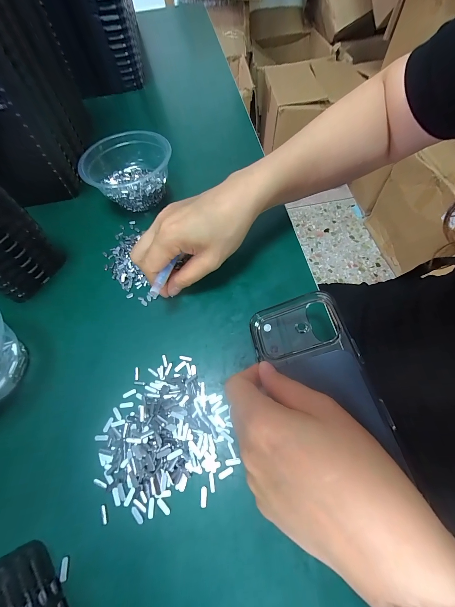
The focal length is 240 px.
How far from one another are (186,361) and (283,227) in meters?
0.196

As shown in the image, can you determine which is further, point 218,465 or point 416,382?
point 416,382

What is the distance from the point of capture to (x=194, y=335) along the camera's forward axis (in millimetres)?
240

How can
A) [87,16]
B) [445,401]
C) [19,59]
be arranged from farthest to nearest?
[87,16] → [445,401] → [19,59]

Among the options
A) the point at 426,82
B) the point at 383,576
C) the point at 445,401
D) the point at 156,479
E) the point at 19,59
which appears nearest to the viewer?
the point at 383,576

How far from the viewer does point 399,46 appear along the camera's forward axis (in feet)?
3.189

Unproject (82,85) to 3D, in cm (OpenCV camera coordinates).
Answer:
(-27.5, -41.2, 45.7)

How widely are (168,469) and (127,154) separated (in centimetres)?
37.1

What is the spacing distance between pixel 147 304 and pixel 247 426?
16.6 cm

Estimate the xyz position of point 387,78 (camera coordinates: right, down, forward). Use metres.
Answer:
(0.158, -0.222, 0.238)

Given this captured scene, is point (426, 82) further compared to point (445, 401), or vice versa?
point (445, 401)

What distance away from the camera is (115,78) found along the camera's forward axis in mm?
462

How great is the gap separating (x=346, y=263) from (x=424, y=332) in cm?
87.6

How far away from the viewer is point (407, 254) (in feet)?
3.652

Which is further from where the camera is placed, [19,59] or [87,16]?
[87,16]

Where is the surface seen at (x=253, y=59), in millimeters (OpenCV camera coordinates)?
(156, -1484, 1469)

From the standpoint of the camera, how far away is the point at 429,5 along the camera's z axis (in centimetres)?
89.4

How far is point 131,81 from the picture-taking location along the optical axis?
472 millimetres

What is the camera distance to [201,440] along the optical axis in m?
0.190

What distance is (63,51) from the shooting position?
42.5 centimetres

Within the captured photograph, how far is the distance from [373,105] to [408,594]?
0.343 meters

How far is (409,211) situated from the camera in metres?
1.050

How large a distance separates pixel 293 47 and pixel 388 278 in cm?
171.4
